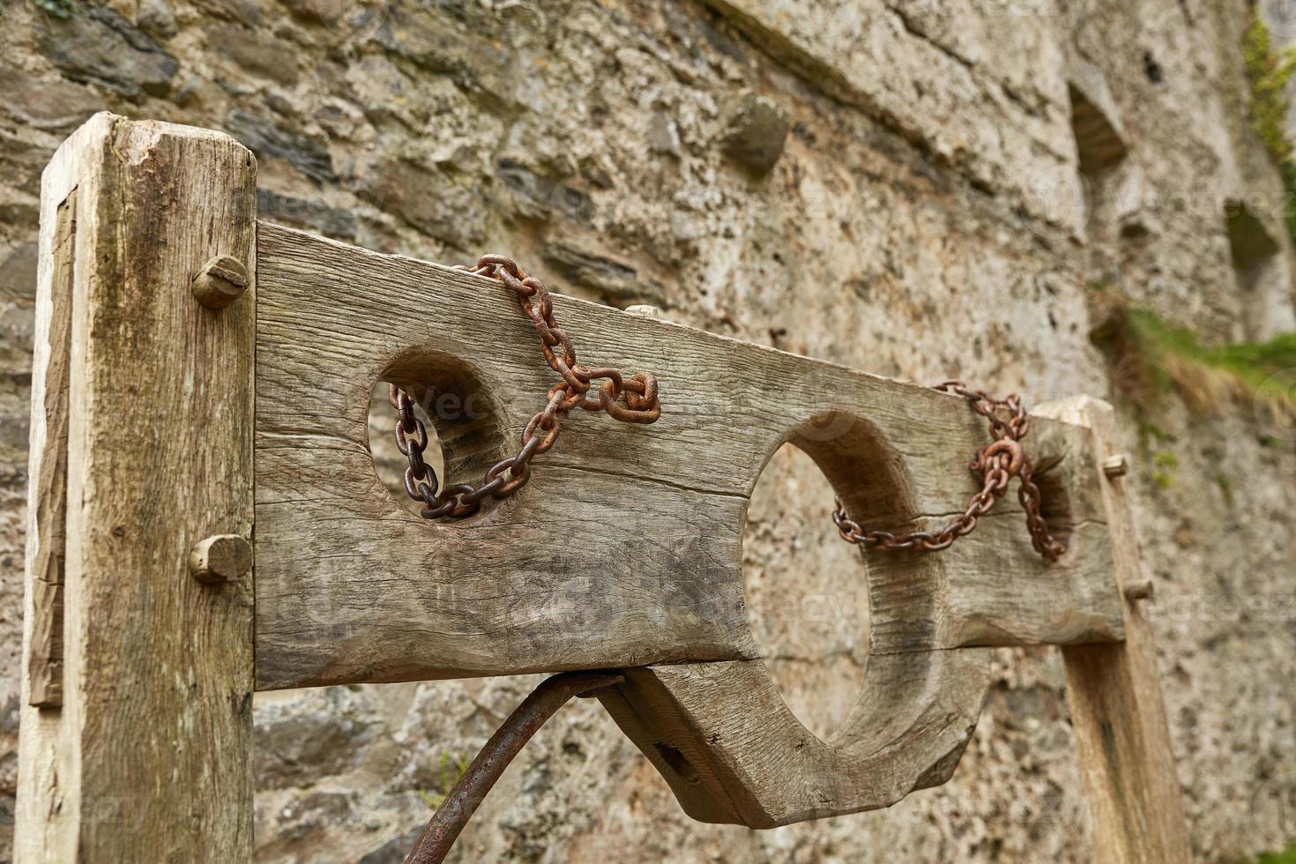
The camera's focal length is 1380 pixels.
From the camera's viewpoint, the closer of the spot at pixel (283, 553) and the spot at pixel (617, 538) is the spot at pixel (283, 553).
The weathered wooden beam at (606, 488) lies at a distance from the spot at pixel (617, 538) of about 5 cm.
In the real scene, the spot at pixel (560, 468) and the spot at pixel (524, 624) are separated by 16 cm, point to point.
